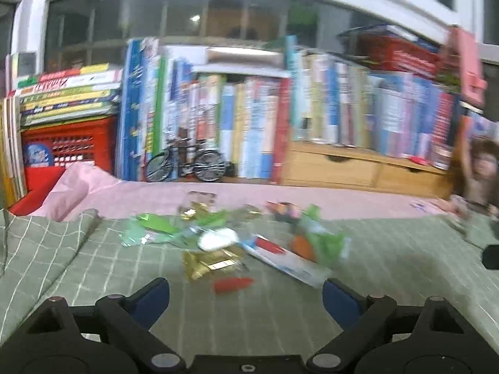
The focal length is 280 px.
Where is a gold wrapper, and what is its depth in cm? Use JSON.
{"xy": [199, 264], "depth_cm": 30.8}
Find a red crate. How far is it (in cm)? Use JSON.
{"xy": [393, 53], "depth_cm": 53.6}
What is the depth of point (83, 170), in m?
0.467
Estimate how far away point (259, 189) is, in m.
0.553
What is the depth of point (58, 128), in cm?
42.8
